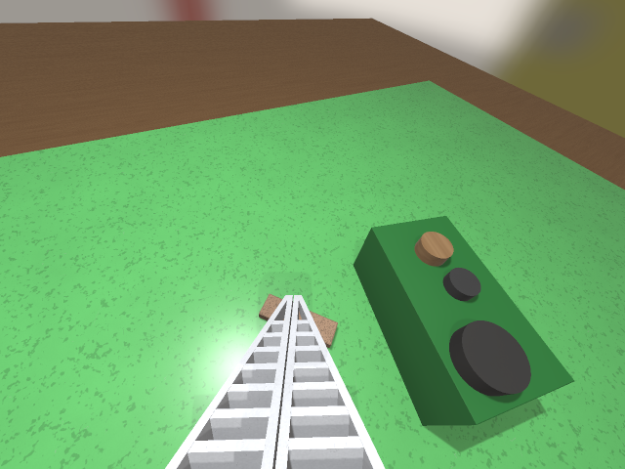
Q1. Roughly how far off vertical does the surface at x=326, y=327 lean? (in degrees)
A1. 90°.

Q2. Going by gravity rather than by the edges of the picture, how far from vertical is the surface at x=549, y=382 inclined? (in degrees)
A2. 90°.

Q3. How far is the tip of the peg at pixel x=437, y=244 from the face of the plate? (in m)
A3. 0.012m.

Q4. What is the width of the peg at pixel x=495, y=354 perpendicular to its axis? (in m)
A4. 0.039m.

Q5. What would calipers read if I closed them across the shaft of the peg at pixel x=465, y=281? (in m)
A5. 0.023m.

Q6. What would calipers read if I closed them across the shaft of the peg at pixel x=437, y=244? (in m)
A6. 0.026m.

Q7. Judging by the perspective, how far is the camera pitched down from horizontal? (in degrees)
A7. 52°.

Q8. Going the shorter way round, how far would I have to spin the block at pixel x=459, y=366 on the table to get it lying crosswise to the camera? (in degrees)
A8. 74°.

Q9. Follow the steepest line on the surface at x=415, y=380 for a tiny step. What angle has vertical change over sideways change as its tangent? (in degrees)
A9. 90°.

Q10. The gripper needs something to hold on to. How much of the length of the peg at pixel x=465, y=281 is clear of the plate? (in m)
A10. 0.009m.

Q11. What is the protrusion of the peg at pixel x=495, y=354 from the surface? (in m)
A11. 0.014m.

